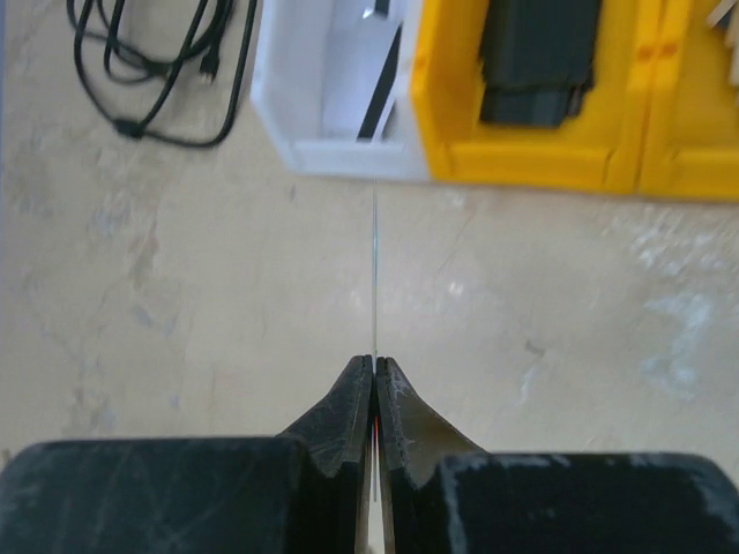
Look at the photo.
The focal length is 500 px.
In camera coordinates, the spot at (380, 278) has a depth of 374 mm.
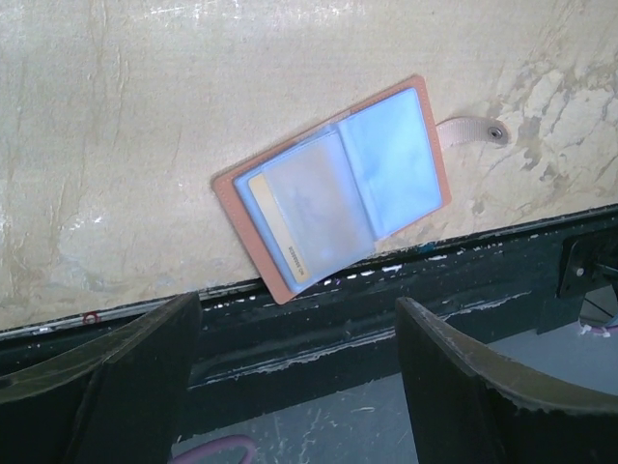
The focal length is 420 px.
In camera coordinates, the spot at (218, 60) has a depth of 233 mm.
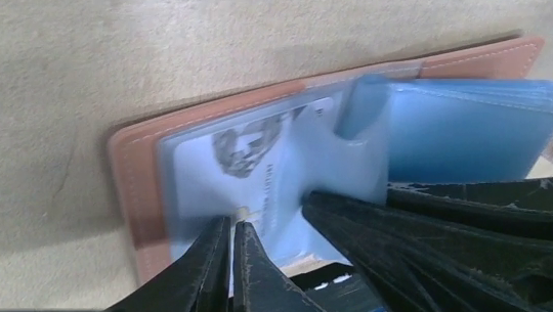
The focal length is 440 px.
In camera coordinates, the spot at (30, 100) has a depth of 96 mm.
